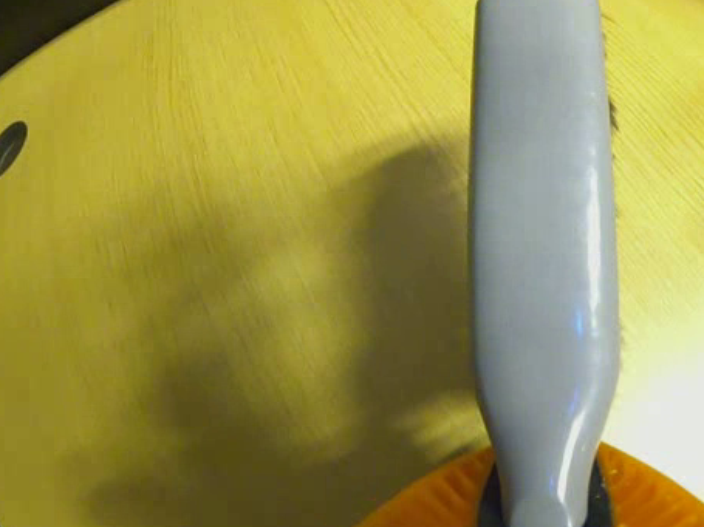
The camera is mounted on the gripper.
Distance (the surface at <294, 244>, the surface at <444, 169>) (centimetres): 7.2
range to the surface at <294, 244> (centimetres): 20.5
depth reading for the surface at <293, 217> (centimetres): 21.0
